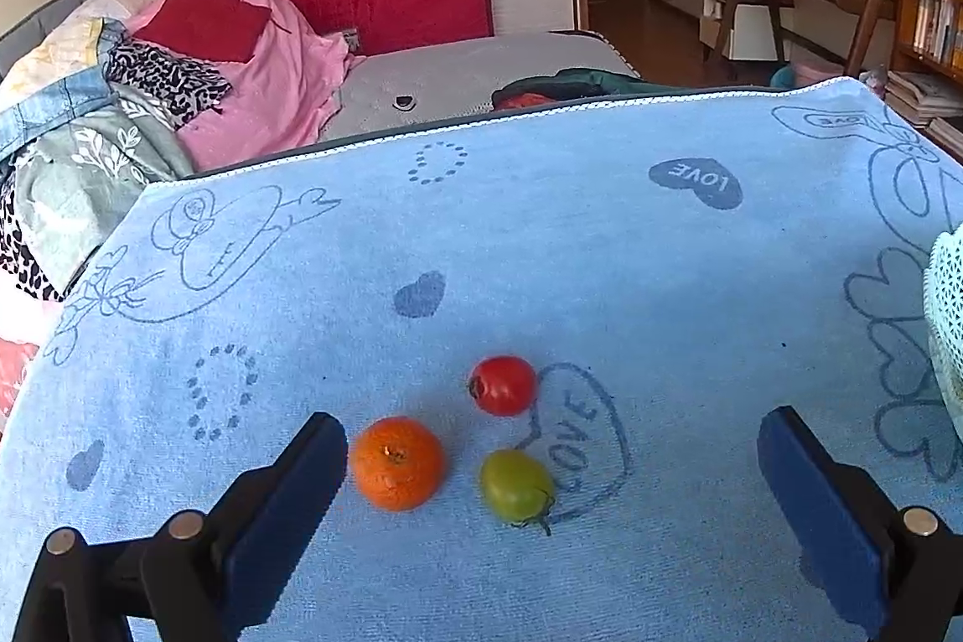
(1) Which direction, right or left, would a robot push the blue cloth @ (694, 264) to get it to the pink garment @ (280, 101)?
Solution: left
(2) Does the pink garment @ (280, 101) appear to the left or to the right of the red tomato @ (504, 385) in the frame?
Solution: left
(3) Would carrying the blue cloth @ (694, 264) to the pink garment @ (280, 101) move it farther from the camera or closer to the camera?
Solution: farther
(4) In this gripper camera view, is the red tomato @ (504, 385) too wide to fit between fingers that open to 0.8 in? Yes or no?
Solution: Yes
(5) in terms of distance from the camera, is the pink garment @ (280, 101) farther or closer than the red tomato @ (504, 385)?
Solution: farther
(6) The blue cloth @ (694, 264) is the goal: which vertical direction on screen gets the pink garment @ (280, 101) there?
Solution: down
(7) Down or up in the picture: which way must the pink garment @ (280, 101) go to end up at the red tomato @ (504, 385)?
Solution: down
